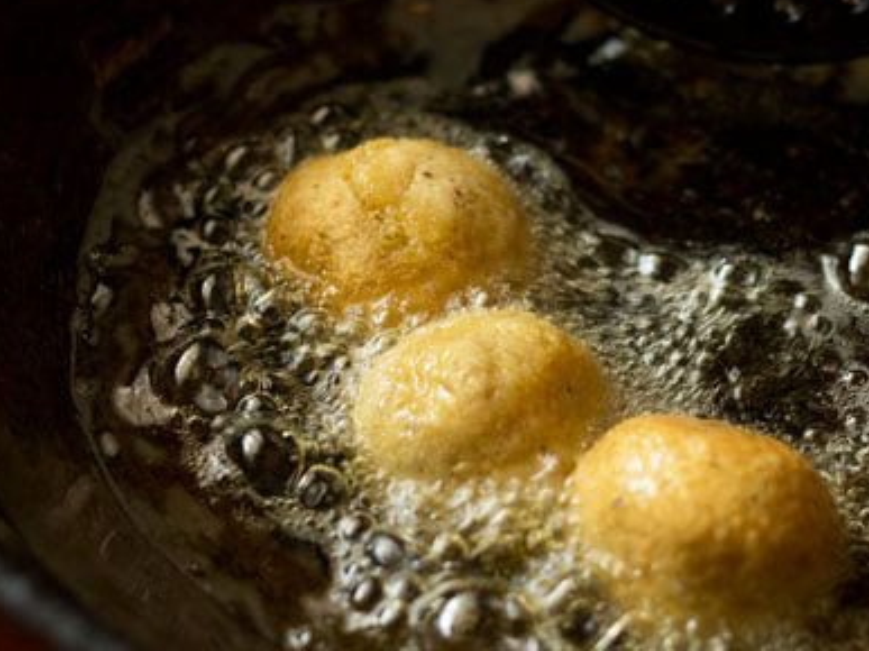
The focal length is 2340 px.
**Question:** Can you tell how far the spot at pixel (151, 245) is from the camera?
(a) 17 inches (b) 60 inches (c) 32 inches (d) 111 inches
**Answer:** (a) 17 inches

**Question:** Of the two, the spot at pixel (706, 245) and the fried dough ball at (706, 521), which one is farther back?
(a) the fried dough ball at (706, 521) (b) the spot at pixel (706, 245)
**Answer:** (b) the spot at pixel (706, 245)

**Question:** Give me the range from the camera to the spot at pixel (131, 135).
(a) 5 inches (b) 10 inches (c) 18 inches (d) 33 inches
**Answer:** (c) 18 inches

